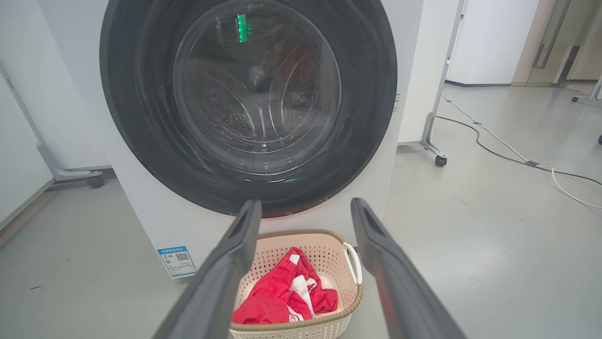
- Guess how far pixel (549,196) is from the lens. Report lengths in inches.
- 37 inches, roughly.
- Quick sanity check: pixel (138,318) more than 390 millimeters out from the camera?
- Yep
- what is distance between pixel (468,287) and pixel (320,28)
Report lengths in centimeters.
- Somewhere around 70 centimeters.
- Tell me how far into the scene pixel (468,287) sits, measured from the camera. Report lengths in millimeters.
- It's about 593 millimeters away.
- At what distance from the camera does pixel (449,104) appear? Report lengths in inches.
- Somewhere near 85 inches.
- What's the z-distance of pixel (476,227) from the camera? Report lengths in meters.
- Pixel (476,227) sits about 0.79 meters away.
